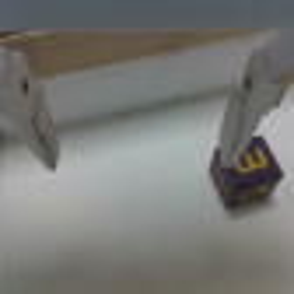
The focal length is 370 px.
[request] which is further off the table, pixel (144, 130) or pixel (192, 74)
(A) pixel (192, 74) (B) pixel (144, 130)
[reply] A
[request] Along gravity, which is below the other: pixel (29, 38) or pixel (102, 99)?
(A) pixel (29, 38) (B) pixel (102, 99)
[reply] B
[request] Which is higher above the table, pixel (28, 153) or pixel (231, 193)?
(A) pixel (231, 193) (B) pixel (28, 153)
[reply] A
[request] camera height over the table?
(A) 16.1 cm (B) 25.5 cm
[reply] B
